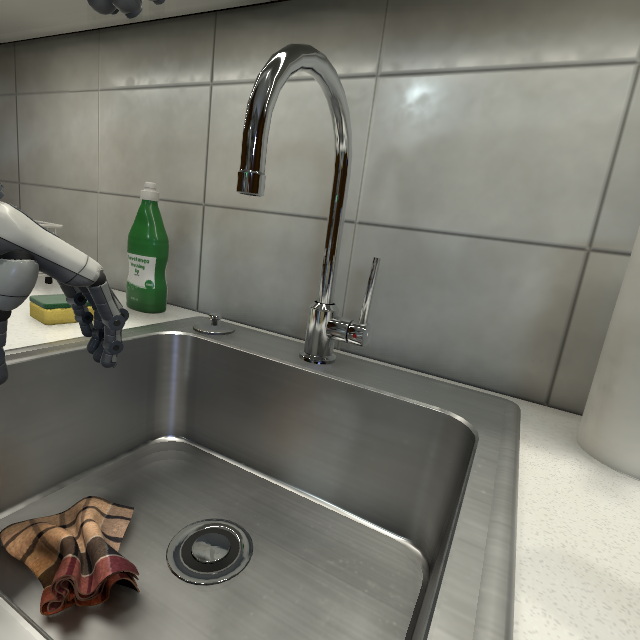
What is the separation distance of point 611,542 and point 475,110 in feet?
1.566

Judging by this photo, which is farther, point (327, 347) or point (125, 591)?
point (327, 347)

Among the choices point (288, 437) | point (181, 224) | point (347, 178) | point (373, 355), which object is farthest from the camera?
point (181, 224)

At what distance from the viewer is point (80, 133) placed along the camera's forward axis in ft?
2.789

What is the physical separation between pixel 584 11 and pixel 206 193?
58.1cm

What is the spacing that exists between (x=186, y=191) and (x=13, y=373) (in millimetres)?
434

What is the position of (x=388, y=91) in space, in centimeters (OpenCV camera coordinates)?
(9.5, -31.5, 54.8)

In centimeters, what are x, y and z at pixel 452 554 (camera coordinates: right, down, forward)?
(8.0, 14.2, 24.0)

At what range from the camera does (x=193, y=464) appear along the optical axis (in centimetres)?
57.7

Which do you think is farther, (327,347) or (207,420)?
(207,420)

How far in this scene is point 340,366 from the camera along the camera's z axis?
1.817 feet

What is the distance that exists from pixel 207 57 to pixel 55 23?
1.219 ft

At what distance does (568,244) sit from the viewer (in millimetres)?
478

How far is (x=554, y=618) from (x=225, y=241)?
65.4 cm

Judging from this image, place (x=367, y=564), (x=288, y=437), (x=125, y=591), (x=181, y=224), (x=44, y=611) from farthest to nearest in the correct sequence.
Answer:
(x=181, y=224) → (x=288, y=437) → (x=367, y=564) → (x=125, y=591) → (x=44, y=611)

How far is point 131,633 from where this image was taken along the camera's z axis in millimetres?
338

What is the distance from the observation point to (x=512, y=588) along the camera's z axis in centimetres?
22.1

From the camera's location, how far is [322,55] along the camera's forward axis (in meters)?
0.405

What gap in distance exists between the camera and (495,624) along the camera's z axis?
19.7 cm

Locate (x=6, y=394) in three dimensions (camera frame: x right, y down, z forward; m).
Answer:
(-0.339, 0.081, 0.430)

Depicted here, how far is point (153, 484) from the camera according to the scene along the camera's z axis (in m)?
0.524

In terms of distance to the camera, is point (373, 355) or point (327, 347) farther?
point (373, 355)

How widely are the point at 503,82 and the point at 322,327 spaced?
377 mm
